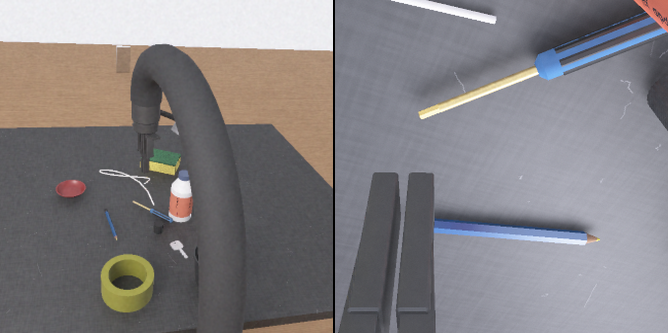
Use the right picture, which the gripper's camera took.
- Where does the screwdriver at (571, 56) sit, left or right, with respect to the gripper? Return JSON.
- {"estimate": "right"}
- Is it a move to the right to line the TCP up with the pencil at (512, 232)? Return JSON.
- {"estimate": true}
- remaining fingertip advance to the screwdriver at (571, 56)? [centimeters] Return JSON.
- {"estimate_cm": 8.3}
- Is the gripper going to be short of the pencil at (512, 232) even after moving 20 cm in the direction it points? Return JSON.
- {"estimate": false}
